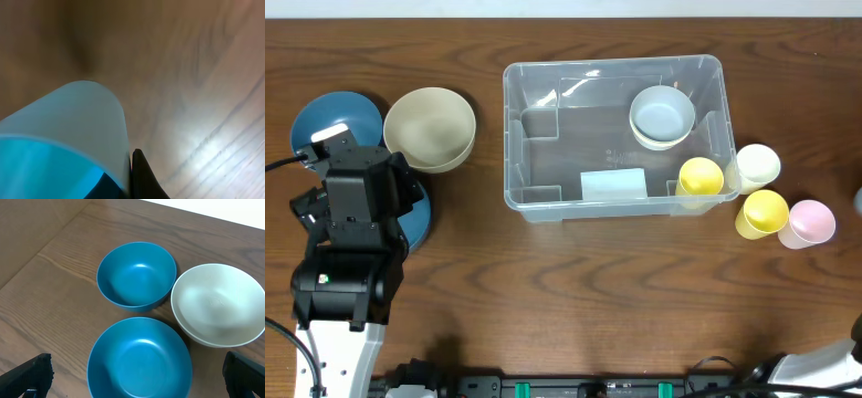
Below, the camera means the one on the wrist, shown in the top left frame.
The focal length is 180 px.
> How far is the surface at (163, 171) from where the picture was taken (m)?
0.229 m
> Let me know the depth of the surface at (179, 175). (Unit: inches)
9.0 in
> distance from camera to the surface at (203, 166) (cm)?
22.4 cm
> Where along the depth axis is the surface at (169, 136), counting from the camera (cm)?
21.8 cm
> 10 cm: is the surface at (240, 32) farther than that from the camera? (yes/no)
yes
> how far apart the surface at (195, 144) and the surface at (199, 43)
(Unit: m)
0.117 m
